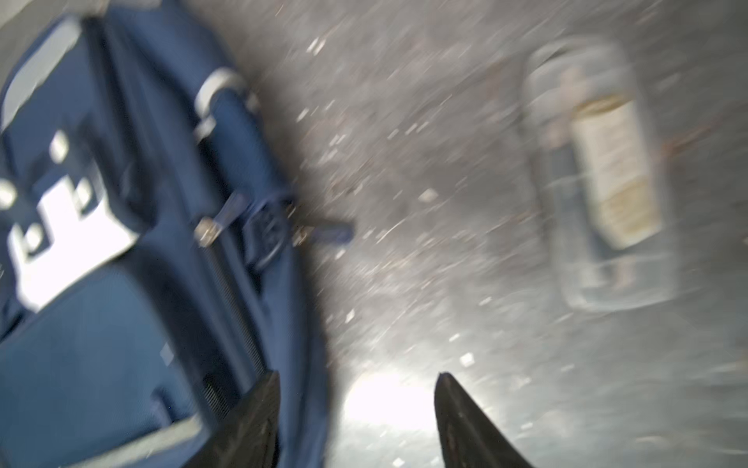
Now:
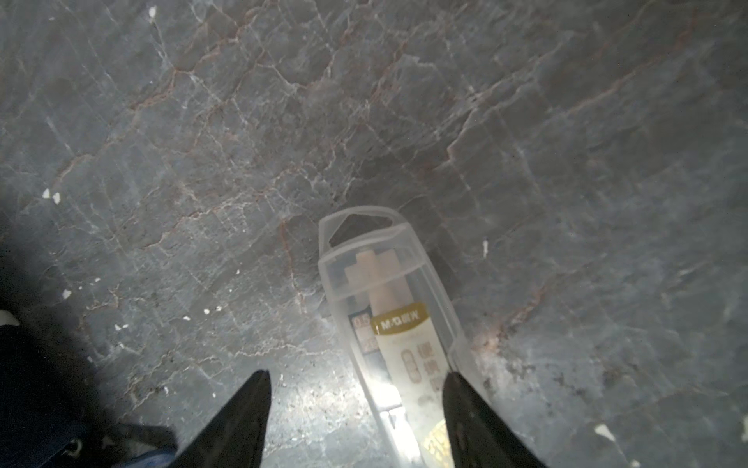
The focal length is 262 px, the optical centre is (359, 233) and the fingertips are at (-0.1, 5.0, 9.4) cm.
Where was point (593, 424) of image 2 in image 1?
out of view
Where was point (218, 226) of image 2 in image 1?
[441, 64]
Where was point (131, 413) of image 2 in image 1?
[323, 207]
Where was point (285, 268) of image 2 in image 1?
[489, 95]
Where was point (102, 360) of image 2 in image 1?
[314, 164]
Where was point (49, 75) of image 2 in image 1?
out of view
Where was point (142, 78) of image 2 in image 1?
out of view
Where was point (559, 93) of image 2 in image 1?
out of view
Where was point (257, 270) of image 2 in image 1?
[463, 96]
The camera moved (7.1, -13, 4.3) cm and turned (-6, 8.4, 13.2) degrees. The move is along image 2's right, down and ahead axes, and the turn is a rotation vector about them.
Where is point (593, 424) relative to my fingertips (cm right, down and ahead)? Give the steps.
In image 1: out of view, so can't triangulate
Depth by eye ≈ 10.7 cm
Right of the camera ≈ 9.6 cm
Down from the camera ≈ 7.3 cm
From the fingertips = (right, down, depth) - fingertips = (9.6, 7.3, 10.7) - (-0.1, 5.0, 9.4) = (9.7, 2.3, 1.3) cm
Would closing now pinch that exact spot? no
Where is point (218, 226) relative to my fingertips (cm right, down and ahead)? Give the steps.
In image 1: (441, 64)
Lens distortion: small
With the camera's turn undone = (441, 64) rotated by (6, -8.4, -13.2) degrees = (360, 16)
Disparity in y = 16 - 226 = -210 px
Pixels from centre = 16 - 233 = -217 px
Depth = (focal length · move down - pixels from centre · move ahead) / disparity = (262 · (-13) - (-217) · 4.3) / (-210) = (-3406 - (-933.1)) / (-210) = -2472.9 / (-210) = 11.8 cm
Right of the camera = (x - centre x) · depth / focal length = (218 - 359) · 11.8 / 262 = -6.4 cm
Down from the camera = (y - centre y) · depth / focal length = (226 - 233) · 11.8 / 262 = -0.3 cm
From the fingertips = (right, down, depth) - fingertips = (-6.4, -0.3, 11.8) - (-0.1, 5.0, 9.4) = (-6.3, -5.3, 2.4) cm
Would closing now pinch that exact spot? no
